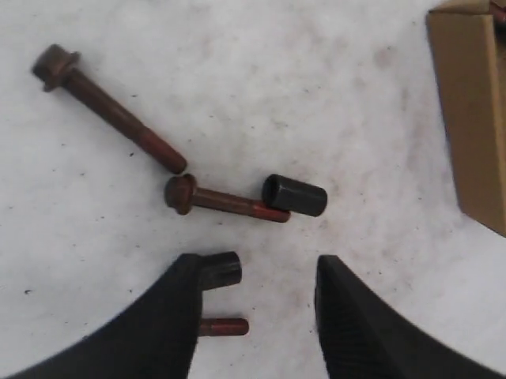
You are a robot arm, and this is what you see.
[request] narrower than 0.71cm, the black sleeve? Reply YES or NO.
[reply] NO
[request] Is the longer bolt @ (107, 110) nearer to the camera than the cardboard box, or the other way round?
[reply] The longer bolt
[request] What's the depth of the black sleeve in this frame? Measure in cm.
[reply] Around 21cm
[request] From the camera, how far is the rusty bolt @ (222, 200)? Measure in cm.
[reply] Around 20cm
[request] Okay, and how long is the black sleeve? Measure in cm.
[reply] Around 4cm
